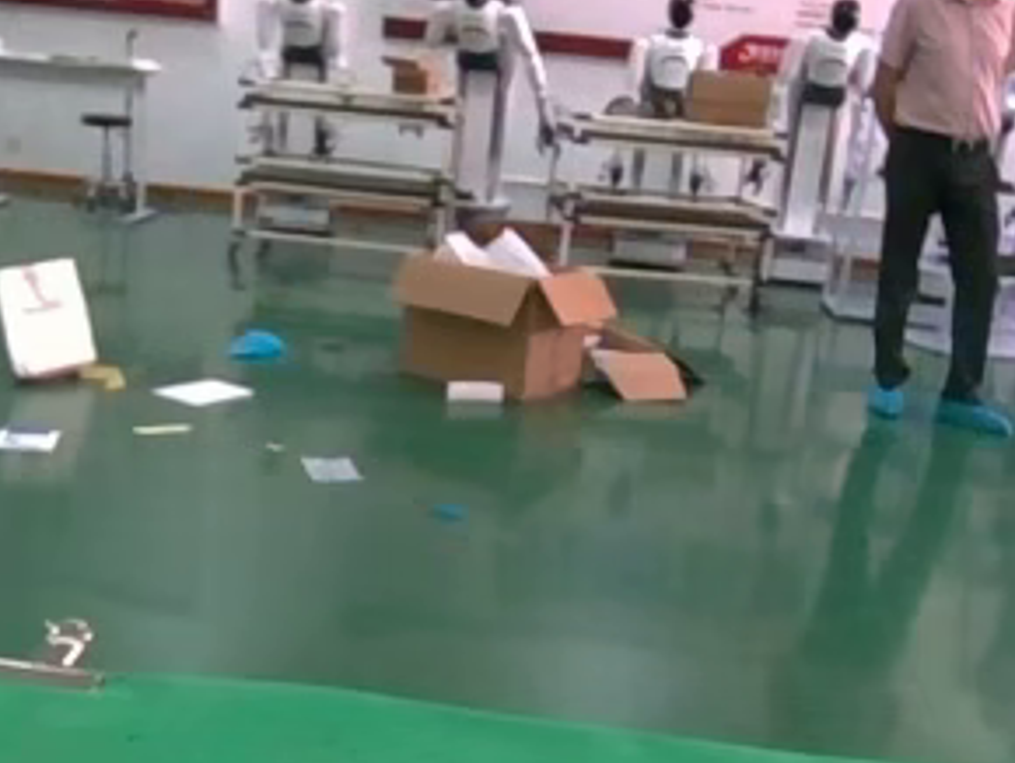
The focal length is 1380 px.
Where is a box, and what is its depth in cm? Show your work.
Position in the image: (474, 327)
Endpoints: (403, 318), (587, 338)
Span in pixels = √((587 − 403)² + (338 − 318)²) = 185 px
True span ≈ 59.3 cm
Depth = focal length × true span ÷ span in pixels = 1380 × 59.3 ÷ 185 = 442.3 cm
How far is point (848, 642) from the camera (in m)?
2.905
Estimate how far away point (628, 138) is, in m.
6.022
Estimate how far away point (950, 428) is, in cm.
451.4
